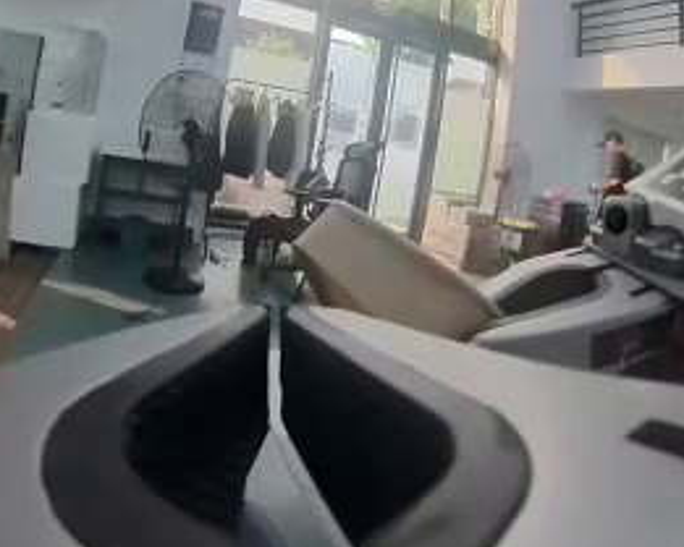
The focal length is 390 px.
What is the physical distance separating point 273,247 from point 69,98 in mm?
2064

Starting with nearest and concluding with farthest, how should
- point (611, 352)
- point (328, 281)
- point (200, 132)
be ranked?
point (611, 352), point (328, 281), point (200, 132)

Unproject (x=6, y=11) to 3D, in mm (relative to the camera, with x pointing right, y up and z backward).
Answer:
(-2780, 1945, -2043)

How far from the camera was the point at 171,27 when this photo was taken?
2713 millimetres

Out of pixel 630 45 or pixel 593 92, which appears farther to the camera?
pixel 593 92

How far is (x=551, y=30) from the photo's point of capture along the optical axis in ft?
15.241

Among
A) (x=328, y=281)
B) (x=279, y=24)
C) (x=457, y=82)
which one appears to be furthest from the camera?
(x=457, y=82)

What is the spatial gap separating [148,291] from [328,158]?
243.5 cm

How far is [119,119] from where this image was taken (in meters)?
2.826

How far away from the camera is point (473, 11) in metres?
4.364

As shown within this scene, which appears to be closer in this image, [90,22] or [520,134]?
[90,22]

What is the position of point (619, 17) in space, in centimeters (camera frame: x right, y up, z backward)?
(404.3, 311.1, -425.9)

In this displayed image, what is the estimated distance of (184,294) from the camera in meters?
2.526

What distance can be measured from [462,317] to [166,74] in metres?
3.485

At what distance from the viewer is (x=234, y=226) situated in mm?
3943

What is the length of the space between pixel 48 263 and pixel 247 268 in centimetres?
151.4

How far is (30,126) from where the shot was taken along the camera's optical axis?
2.161 meters

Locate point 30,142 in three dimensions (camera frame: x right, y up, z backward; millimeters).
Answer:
(-2218, 779, -2203)

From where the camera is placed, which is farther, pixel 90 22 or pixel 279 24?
pixel 279 24

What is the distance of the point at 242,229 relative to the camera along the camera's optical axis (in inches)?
156.24

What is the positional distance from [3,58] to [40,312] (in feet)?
6.239

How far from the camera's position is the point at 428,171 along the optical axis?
4798 mm

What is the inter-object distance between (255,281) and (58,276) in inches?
54.16
